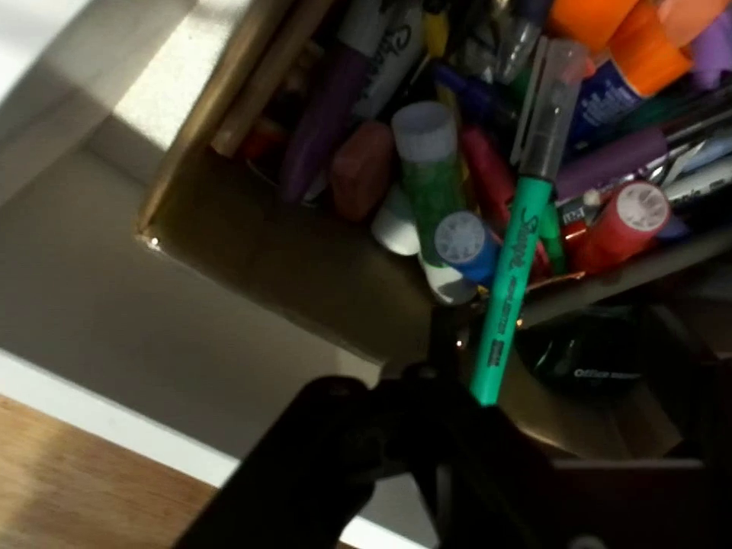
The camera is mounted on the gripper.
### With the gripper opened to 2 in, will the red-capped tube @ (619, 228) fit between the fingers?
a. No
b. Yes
b. Yes

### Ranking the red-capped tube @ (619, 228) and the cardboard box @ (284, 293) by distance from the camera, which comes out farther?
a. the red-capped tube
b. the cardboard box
a. the red-capped tube

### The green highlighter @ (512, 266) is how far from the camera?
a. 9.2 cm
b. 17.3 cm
b. 17.3 cm

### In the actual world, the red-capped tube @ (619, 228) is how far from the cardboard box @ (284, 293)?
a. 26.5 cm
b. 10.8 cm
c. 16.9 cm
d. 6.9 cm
b. 10.8 cm

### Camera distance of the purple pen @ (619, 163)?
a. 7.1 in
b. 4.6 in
a. 7.1 in

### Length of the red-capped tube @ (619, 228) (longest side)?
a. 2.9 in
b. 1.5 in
b. 1.5 in

